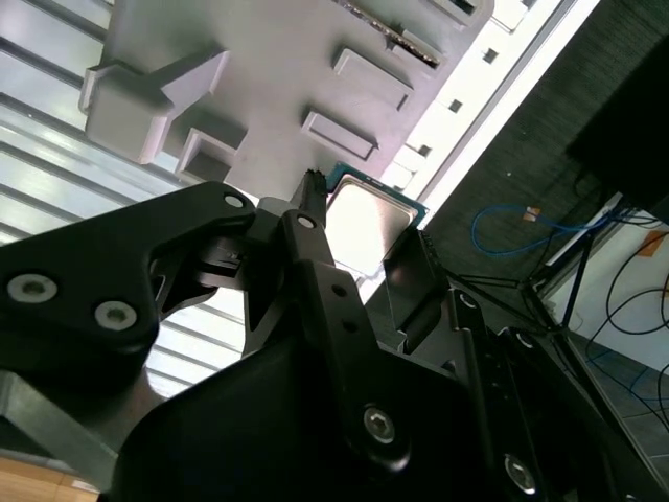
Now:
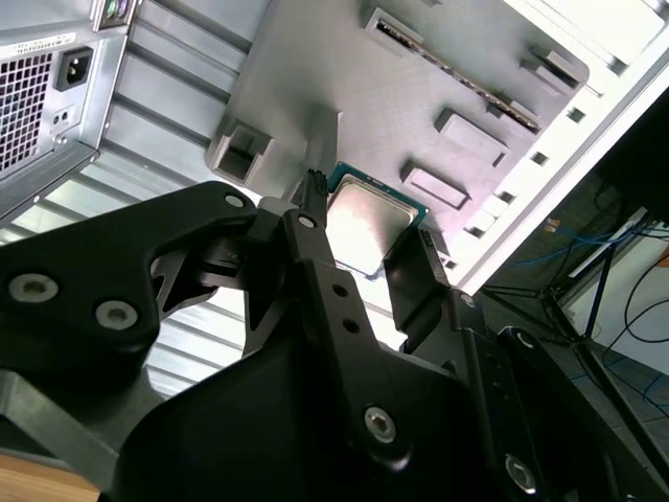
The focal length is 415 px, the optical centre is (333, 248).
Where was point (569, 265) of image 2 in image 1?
[548, 254]
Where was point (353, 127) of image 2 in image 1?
[244, 67]
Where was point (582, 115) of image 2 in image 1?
[495, 54]
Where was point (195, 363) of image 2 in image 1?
hidden
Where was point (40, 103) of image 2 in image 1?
out of view
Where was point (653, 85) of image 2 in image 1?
[567, 18]
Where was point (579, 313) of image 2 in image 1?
[560, 304]
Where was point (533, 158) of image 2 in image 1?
[449, 106]
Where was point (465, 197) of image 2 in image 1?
[372, 146]
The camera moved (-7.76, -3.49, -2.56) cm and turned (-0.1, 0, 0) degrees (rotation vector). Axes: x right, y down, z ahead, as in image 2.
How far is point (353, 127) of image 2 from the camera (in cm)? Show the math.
In image 1: (244, 67)
Lens distortion: small
Corrected for the turn = (244, 67) rotated by (0.1, 0, 0) degrees = (244, 66)
Parallax in x = 244 − 353 = -109 px
Pixels from centre = 244 − 333 = -89 px
Depth = (focal length × move right − pixels from centre × move ahead) ÷ parallax = (415 × (-7.76) − (-89) × (-2.56)) ÷ (-109) = (-3220.4 − 227.84) ÷ (-109) = -3448.24 ÷ (-109) = 31.6 cm
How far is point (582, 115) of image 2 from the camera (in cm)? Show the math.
In image 1: (495, 54)
Lens distortion: small
Corrected for the turn = (495, 54) rotated by (0.1, 0, 0) degrees = (495, 53)
Parallax in x = 495 − 582 = -87 px
Pixels from centre = 495 − 333 = 162 px
Depth = (focal length × move right − pixels from centre × move ahead) ÷ parallax = (415 × (-7.76) − 162 × (-2.56)) ÷ (-87) = (-3220.4 − (-414.72)) ÷ (-87) = -2805.68 ÷ (-87) = 32.2 cm
